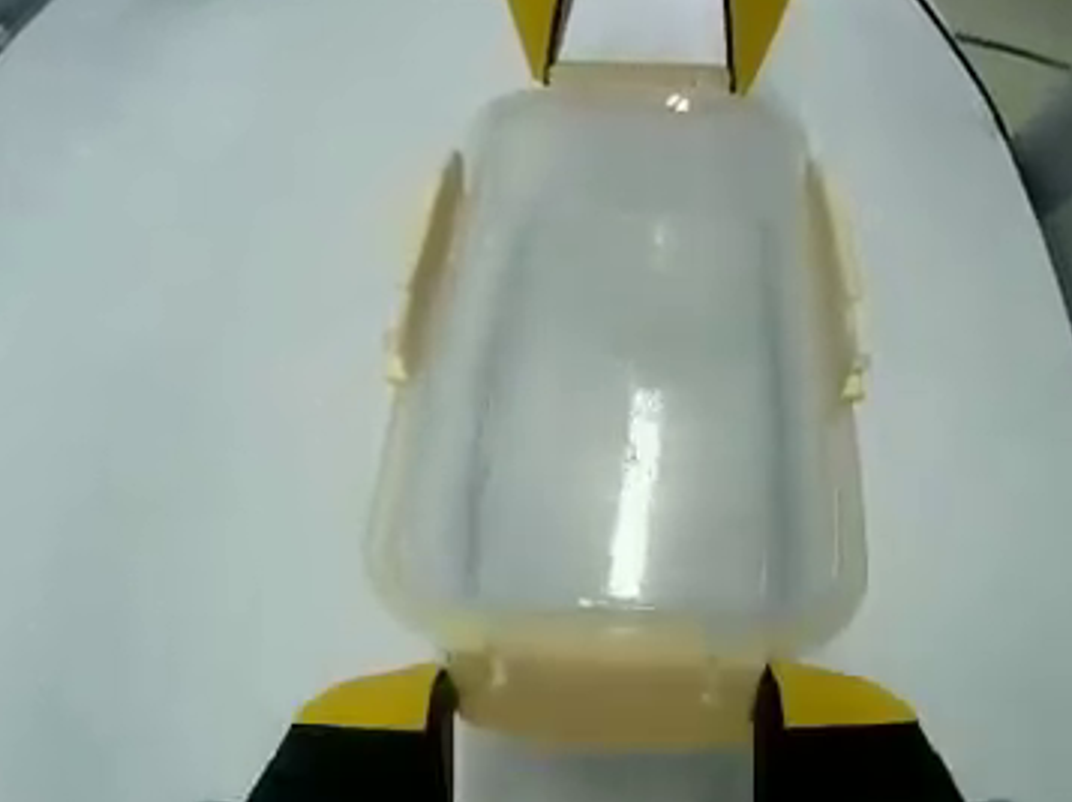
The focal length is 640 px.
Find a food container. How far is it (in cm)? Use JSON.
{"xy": [623, 515], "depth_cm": 18.8}
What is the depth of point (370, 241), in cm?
26.2
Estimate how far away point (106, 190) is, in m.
0.300
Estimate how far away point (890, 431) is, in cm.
21.6
